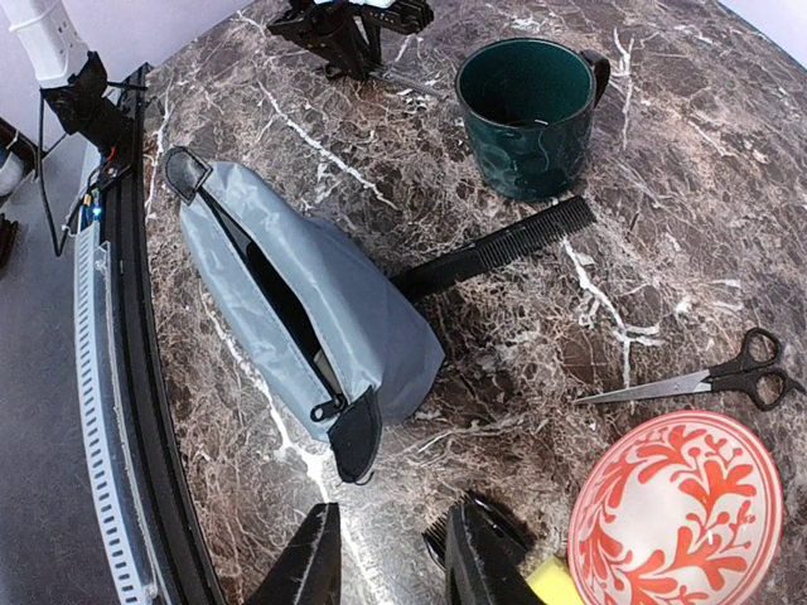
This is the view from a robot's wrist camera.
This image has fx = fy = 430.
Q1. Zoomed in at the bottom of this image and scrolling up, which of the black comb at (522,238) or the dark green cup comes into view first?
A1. the black comb

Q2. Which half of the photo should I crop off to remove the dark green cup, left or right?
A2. right

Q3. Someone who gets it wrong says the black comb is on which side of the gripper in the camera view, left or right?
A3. left

